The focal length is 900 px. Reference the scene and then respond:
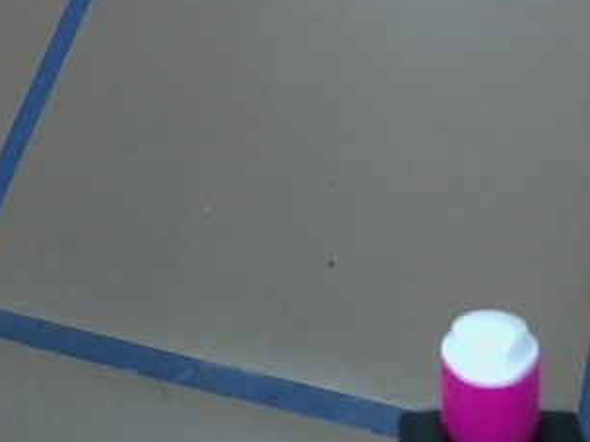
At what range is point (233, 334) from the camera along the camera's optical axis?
33.4cm

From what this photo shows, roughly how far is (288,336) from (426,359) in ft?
0.165

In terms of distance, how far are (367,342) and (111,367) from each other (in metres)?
0.094

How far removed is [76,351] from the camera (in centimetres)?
34.9

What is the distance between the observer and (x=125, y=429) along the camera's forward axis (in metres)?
0.334

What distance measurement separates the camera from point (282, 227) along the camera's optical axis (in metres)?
0.342

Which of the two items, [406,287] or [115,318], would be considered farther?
[115,318]

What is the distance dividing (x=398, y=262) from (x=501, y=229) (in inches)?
1.53

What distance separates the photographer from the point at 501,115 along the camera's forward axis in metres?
0.331

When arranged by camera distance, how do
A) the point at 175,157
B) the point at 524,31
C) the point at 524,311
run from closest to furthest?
the point at 524,311 → the point at 524,31 → the point at 175,157

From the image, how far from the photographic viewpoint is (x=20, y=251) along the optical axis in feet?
1.212

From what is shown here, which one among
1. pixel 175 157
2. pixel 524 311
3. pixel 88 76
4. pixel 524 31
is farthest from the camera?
pixel 88 76

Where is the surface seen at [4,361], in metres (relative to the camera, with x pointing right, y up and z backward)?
(-0.105, -0.051, -0.356)

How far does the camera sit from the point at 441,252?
0.321m

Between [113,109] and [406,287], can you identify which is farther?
[113,109]

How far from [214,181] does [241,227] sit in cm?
2.3

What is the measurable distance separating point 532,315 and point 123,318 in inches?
5.88

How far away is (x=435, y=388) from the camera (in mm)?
307

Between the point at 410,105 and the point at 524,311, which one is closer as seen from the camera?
the point at 524,311

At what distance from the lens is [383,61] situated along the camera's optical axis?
1.156 ft

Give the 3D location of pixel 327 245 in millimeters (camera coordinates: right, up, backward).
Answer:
(12, -9, -335)

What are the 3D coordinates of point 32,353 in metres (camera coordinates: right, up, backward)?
(-0.095, -0.048, -0.354)

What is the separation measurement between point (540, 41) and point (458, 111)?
0.042m
